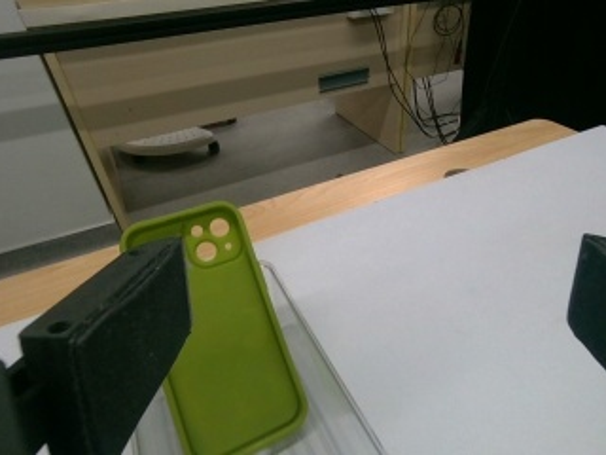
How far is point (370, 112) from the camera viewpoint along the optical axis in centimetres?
184.9

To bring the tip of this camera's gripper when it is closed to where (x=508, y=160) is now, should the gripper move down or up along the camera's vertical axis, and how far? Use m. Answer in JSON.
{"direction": "up", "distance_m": 0.094}

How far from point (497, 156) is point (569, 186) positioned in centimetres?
12.0

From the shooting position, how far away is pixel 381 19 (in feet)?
4.683

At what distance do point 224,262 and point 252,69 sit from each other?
4.012 ft

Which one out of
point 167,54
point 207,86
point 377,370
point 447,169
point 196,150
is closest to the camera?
point 377,370

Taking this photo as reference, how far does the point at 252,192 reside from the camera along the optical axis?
163.2 cm

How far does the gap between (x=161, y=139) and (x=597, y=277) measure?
6.254 ft

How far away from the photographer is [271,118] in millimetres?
2181

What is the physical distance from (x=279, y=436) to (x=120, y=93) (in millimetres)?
1243

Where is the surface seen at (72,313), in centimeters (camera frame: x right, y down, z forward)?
(-3.4, 1.3, 6.4)

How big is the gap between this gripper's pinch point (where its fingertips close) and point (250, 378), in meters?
0.177

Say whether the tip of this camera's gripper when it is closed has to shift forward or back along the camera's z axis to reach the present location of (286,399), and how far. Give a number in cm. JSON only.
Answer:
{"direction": "forward", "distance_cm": 14.7}

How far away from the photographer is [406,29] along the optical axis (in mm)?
1481

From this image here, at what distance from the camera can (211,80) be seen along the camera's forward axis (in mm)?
1331

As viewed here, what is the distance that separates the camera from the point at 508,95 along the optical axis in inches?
53.29

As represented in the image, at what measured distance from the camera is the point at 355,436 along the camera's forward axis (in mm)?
254

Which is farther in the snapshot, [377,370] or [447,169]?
[447,169]

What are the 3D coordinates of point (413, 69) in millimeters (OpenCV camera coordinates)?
(439, -625, 1589)

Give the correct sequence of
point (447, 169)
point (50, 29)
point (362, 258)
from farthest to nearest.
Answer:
point (50, 29) > point (447, 169) > point (362, 258)

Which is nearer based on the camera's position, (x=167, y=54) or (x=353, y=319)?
(x=353, y=319)

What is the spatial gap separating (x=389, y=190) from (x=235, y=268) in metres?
0.288

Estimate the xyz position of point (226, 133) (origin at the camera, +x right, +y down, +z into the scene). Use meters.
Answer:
(-0.378, -0.468, 2.082)

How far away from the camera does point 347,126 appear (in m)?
2.045

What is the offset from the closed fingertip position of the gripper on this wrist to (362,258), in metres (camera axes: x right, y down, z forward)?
(0.038, 0.022, 0.273)

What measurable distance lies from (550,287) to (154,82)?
1242 millimetres

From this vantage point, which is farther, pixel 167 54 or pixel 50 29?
pixel 167 54
